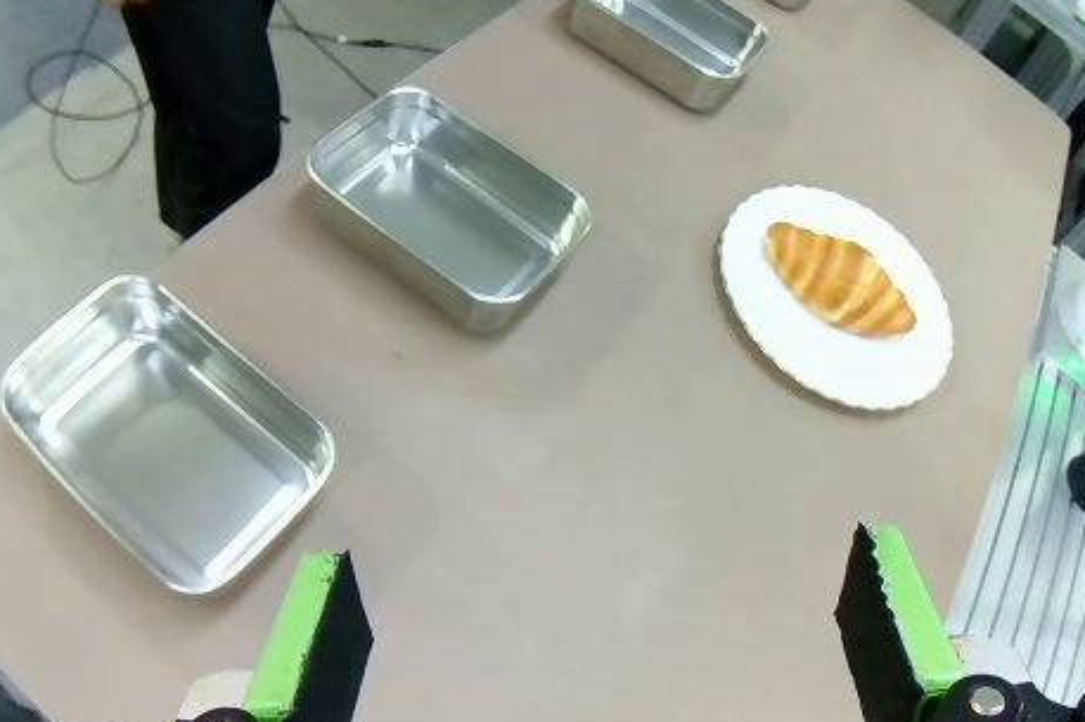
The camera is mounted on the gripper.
A puck slides from the croissant horizontally toward the left border of the image. Will it go over the image's central vertical line? -> Yes.
If you counted objects on each side of the photo's vertical midline, which side's count, left or right, would include the croissant? -> Right.
